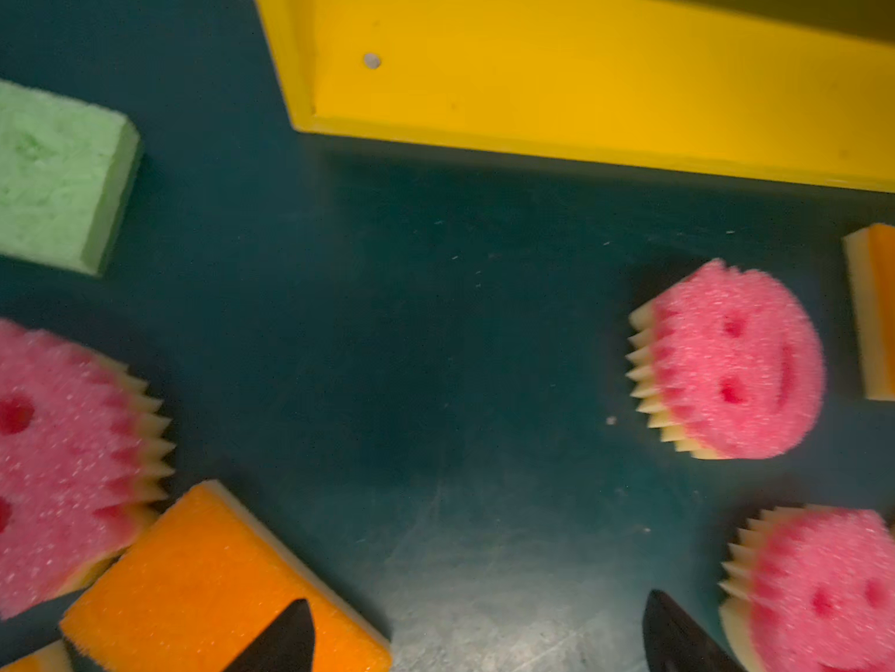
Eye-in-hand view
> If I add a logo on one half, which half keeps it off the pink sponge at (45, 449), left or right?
right
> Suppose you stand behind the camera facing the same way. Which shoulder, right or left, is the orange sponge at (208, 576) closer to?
left
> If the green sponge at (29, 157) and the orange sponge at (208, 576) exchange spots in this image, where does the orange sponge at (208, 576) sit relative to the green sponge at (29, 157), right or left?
left
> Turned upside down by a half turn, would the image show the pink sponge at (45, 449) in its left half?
no
